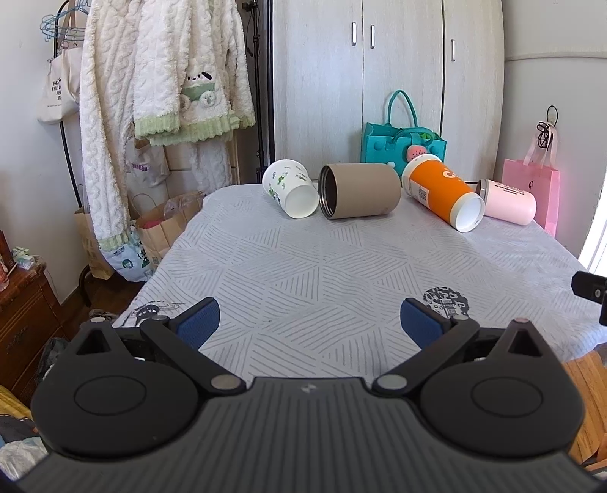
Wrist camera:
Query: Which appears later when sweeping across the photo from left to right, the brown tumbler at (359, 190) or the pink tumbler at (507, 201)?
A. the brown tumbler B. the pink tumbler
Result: B
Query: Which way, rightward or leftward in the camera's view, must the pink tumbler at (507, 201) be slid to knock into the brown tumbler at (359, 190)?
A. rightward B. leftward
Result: B
